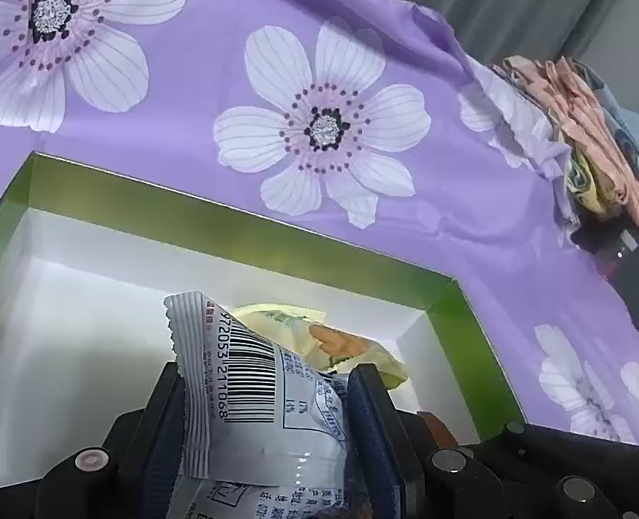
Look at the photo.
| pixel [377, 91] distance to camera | 46.6 cm. |
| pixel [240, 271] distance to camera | 24.9 cm. |
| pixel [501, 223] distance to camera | 53.8 cm. |
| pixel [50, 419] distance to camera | 16.2 cm. |
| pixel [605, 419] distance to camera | 41.9 cm. |
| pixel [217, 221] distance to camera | 22.4 cm. |
